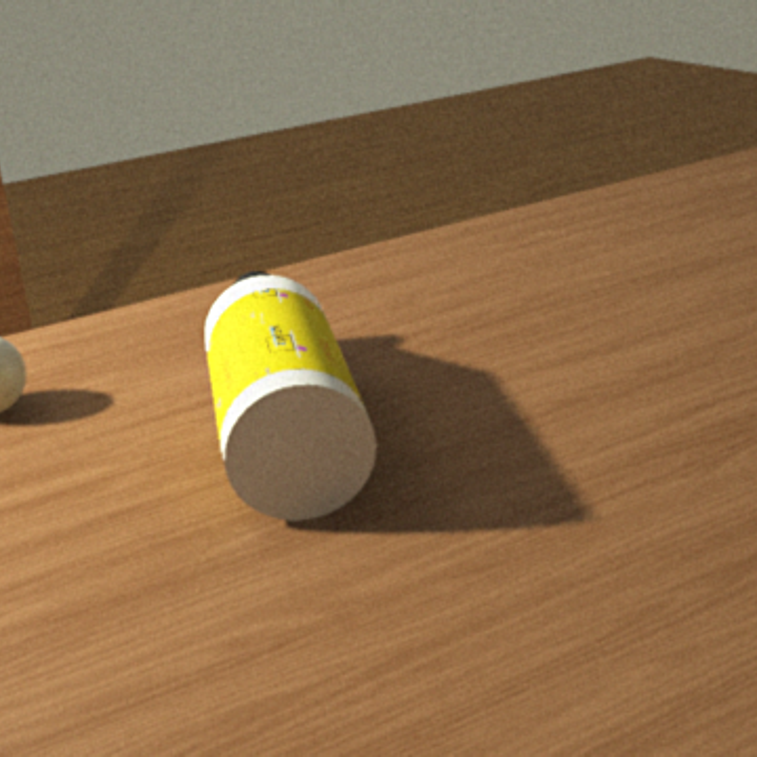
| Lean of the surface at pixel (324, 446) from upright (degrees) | 0 |
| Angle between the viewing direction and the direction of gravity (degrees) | 65 |
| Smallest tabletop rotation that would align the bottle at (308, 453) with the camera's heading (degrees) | 10 |
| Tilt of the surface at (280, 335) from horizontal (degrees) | 2 |
